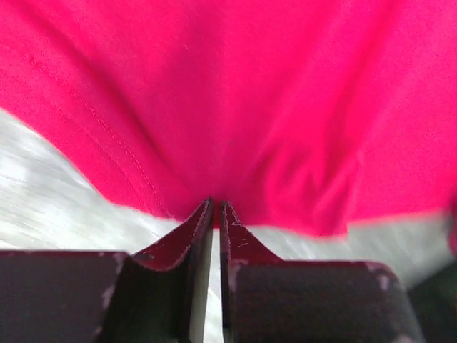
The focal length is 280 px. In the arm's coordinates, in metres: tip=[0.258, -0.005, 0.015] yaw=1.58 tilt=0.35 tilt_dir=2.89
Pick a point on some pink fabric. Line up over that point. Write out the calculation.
Pink fabric: at (307, 112)
Spot straight below the gripper: (215, 198)
Error right in the image ≈ 0.047 m
Error up in the image ≈ 0.047 m
Image right, in the arm's axes = (cos(yaw), sin(yaw)) = (cos(1.58), sin(1.58)) = (-0.009, 1.000)
Image up, in the arm's axes = (-sin(yaw), cos(yaw)) = (-1.000, -0.009)
Move = error right × image right + error up × image up = 0.047 × (-0.009, 1.000) + 0.047 × (-1.000, -0.009) = (-0.047, 0.047) m
New position = tip + move = (0.258, -0.005) + (-0.047, 0.047) = (0.211, 0.042) m
Distance to move = √((-0.047)² + 0.047²) = 0.066 m
Lined up before moving (within 0.02 m)? 0.066 ≥ 0.02, so no
